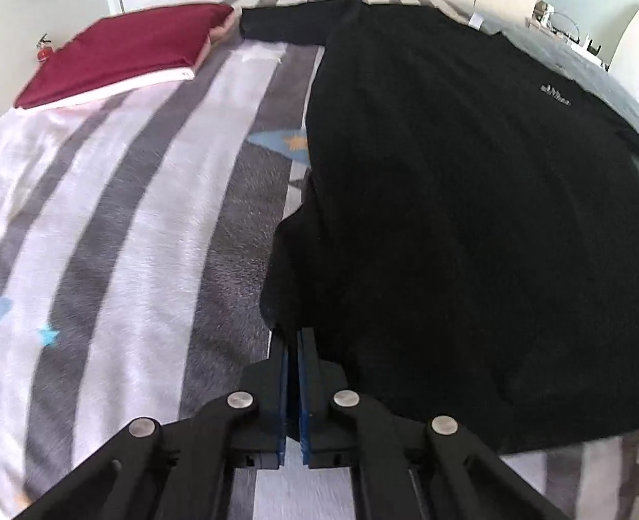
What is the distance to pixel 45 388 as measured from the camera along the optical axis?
116mm

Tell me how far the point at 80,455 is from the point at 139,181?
183 millimetres

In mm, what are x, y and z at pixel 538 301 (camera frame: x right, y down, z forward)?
(140, 27, 163)

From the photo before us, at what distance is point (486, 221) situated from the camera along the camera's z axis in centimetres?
18.8

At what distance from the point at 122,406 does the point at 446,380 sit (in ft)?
0.52

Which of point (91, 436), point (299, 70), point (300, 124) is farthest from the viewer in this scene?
point (299, 70)

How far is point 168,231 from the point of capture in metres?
0.17

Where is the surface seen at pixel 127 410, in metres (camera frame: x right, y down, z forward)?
(-0.092, 0.075, 0.120)

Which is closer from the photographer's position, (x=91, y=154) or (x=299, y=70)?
(x=91, y=154)

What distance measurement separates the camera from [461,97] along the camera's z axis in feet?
0.85

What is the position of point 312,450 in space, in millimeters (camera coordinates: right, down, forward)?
(-1, 46, 65)

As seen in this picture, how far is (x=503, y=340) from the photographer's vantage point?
0.15 metres

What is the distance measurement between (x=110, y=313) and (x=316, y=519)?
0.15m

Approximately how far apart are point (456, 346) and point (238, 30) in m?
0.48

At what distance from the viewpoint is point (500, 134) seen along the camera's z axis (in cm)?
23.7

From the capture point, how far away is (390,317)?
0.494 feet

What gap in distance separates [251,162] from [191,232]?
0.07m

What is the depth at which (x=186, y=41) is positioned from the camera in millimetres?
267

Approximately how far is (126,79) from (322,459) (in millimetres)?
369

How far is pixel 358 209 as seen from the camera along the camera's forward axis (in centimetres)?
18.1

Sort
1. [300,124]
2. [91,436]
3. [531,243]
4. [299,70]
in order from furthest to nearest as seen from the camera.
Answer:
1. [299,70]
2. [300,124]
3. [531,243]
4. [91,436]

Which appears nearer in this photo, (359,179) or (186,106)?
(359,179)

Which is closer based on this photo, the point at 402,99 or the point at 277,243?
the point at 277,243
